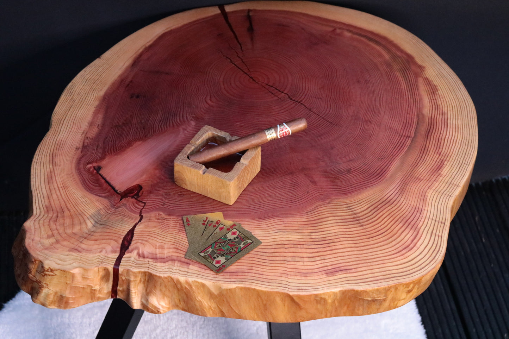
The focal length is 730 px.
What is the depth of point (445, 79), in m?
1.297
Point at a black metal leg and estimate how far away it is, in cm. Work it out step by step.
Position in the image: (119, 321)
Endpoints: (95, 338), (142, 309)
Apparent span = √((142 − 95)² + (338 − 309)²) = 55 px
True span ≈ 9.3 cm
Distance from the camera = focal length × true span / apparent span = 730 × 9.3 / 55 = 123.4 cm
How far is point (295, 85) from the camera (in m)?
1.301
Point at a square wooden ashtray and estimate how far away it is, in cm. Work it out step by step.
Position in the image: (212, 175)
Endpoints: (174, 162), (255, 174)
Apparent span = √((255 − 174)² + (174 − 162)²) = 82 px
True span ≈ 12.2 cm
Distance from the camera = focal length × true span / apparent span = 730 × 12.2 / 82 = 108.6 cm
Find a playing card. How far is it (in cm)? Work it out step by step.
Position in the image: (225, 248)
Endpoints: (195, 259), (254, 237)
Apparent span = √((254 − 195)² + (259 − 237)²) = 63 px
True span ≈ 8.9 cm
Distance from the camera = focal length × true span / apparent span = 730 × 8.9 / 63 = 103.1 cm
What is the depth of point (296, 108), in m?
1.253
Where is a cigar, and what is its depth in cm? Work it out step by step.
Position in the image: (249, 141)
Endpoints: (189, 159), (306, 121)
Apparent span = √((306 − 189)² + (159 − 121)²) = 123 px
True span ≈ 18.3 cm
Distance from the camera = focal length × true span / apparent span = 730 × 18.3 / 123 = 108.6 cm
